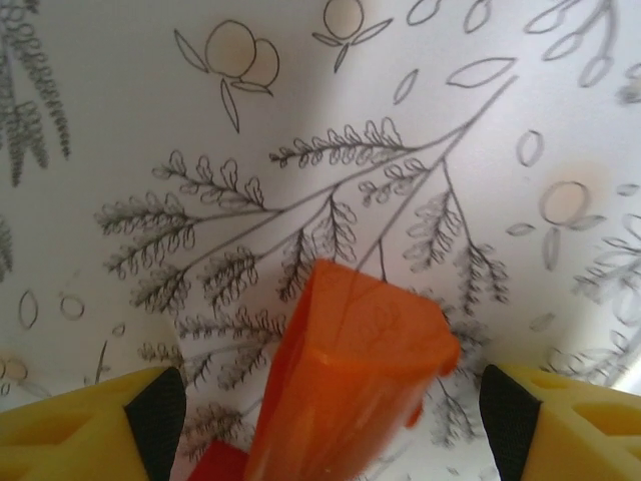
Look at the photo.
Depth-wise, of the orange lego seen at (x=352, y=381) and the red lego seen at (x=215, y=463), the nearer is the orange lego.
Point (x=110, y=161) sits 77 millimetres from the camera.
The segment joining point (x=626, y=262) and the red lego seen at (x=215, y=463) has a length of 111 millimetres.
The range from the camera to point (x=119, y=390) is 78 millimetres.
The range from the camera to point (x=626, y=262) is 81 millimetres.
